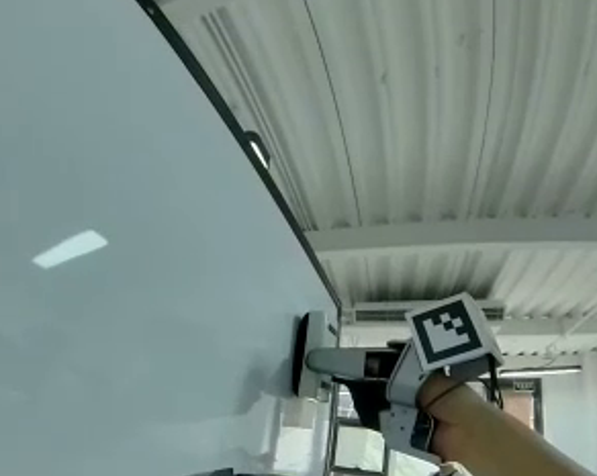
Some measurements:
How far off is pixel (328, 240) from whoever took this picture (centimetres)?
Approx. 243.1 centimetres.
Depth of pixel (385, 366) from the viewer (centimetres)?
Approx. 29.8 centimetres.
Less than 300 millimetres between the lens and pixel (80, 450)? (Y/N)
Y.
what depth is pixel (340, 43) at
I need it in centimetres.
Approx. 136.9 centimetres.
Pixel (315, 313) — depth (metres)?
Approx. 0.395 metres.
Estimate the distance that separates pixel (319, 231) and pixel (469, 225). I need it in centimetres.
Approx. 109.7 centimetres.
